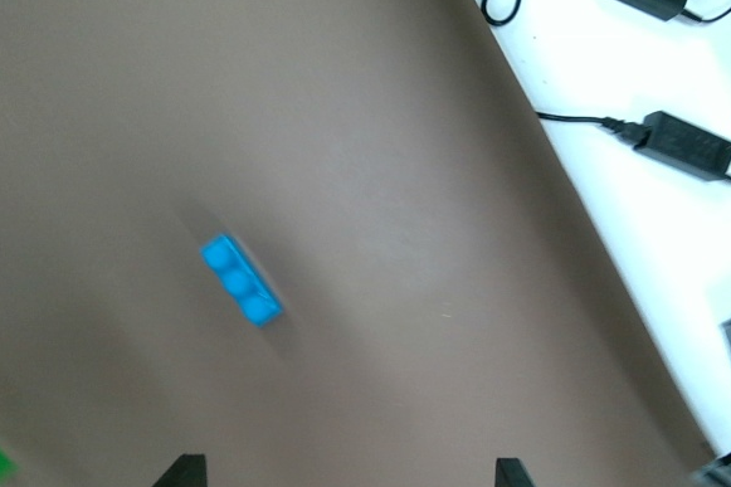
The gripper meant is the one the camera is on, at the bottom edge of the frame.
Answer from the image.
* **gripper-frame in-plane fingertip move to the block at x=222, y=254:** 15.2 cm left / 6.1 cm up
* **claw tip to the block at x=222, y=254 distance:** 36.9 cm
